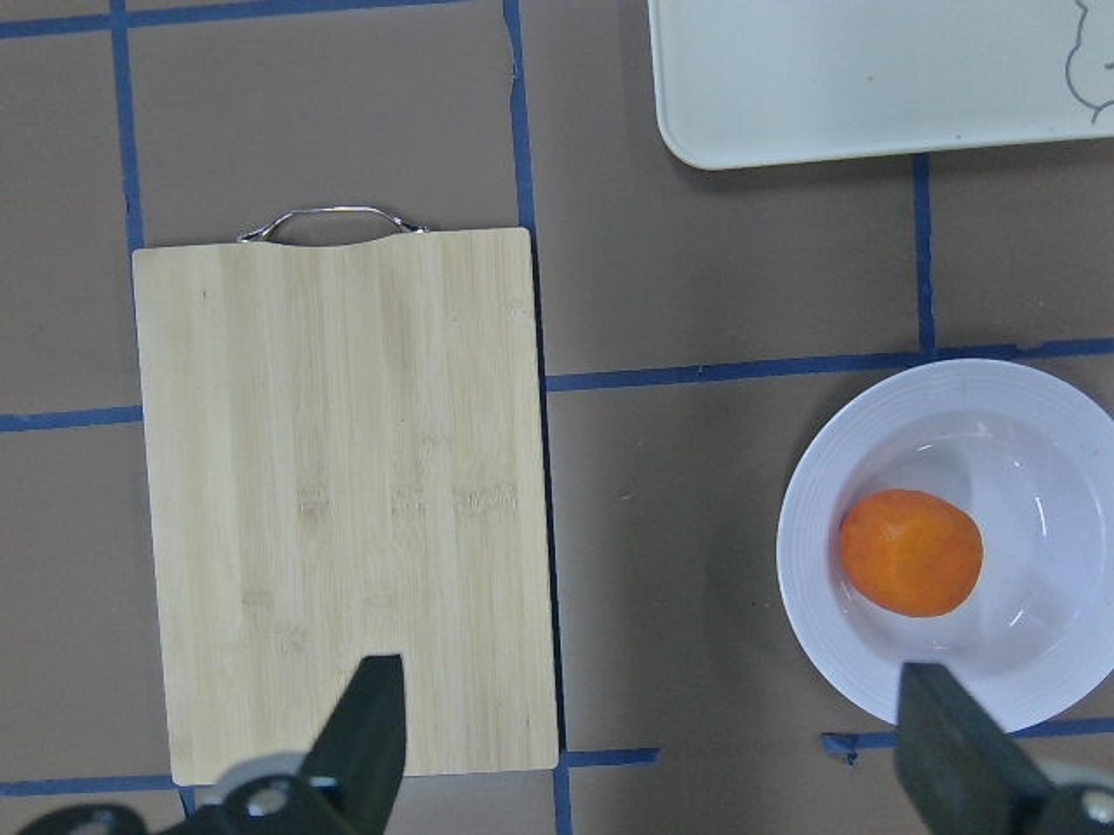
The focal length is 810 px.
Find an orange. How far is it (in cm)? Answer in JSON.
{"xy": [911, 548], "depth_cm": 43.6}
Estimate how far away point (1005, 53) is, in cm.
48.8
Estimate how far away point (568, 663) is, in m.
0.514
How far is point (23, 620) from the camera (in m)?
0.519
